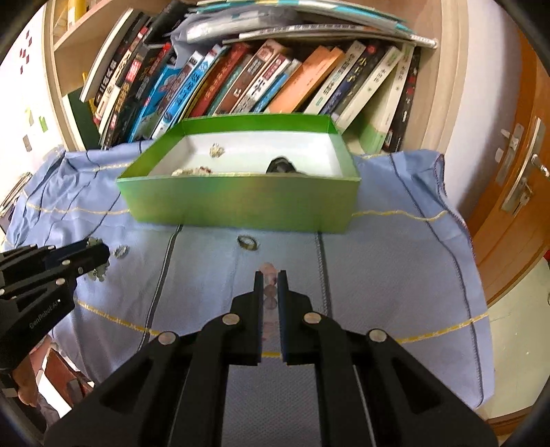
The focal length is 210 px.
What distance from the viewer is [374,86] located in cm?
25.5

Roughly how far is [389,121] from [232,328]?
39.5 centimetres

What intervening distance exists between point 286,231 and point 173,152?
0.815 ft

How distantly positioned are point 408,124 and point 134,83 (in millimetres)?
503

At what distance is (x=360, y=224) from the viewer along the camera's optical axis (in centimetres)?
23.9

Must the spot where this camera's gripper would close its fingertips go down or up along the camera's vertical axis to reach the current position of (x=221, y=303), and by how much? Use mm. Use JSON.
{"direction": "down", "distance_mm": 36}

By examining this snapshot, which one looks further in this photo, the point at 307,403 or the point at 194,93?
the point at 194,93

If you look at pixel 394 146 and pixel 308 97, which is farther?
pixel 394 146

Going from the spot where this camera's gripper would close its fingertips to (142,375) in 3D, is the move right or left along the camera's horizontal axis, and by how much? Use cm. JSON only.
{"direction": "left", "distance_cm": 4.1}

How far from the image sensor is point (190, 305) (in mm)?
177

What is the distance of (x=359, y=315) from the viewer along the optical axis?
0.165 meters

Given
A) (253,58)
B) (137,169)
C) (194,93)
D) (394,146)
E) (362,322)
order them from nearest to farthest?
(362,322)
(137,169)
(253,58)
(194,93)
(394,146)

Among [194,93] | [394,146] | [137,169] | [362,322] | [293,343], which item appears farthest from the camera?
[394,146]

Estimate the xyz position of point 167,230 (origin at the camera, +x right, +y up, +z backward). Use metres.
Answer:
(-0.130, -0.007, -0.242)

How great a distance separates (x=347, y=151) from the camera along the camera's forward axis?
0.220m

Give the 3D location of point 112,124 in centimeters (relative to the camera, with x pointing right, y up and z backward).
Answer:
(-32.5, 20.3, -30.3)

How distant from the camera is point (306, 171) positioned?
32.3 centimetres

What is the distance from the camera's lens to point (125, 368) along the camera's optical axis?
42mm

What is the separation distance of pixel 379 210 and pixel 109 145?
0.535 m

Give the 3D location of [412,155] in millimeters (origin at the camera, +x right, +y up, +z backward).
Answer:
(237, 116, -286)

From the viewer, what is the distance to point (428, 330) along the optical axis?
0.139m

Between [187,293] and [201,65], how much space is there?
361 millimetres

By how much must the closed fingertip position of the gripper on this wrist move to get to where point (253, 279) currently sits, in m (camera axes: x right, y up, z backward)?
(-0.019, -0.016, -0.067)

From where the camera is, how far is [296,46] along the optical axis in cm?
25.5

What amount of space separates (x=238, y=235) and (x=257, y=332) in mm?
171

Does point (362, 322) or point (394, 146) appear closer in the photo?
point (362, 322)

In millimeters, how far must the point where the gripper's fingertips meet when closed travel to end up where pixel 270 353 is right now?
70
